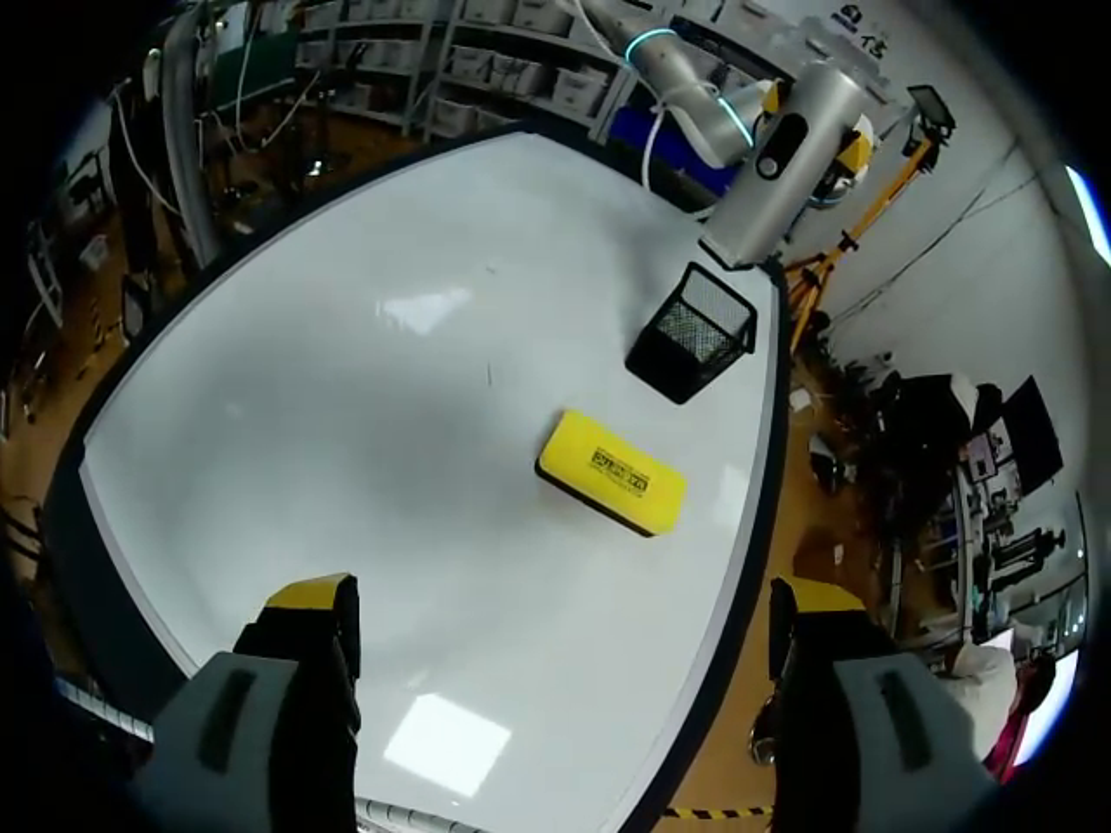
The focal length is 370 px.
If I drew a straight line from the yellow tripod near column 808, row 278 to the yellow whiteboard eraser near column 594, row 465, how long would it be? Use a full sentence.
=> The yellow tripod near column 808, row 278 and the yellow whiteboard eraser near column 594, row 465 are 176.1 centimeters apart.
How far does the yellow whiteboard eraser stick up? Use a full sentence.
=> The yellow whiteboard eraser rises 1.7 centimeters from the table.
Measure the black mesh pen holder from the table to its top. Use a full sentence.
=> As it sits, the black mesh pen holder is 9.9 centimeters tall.
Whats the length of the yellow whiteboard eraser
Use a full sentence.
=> The actual length of the yellow whiteboard eraser is close to 11.6 centimeters.
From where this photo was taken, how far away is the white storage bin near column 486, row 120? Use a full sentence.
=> In this image, the depth of the white storage bin near column 486, row 120 is roughly 157.7 centimeters.
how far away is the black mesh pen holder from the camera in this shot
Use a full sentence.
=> In camera coordinates, the black mesh pen holder has a depth of 26.3 centimeters.
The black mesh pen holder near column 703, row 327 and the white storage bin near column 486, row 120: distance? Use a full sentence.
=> As the crow flies, the black mesh pen holder near column 703, row 327 to the white storage bin near column 486, row 120 is 224.2 centimeters.
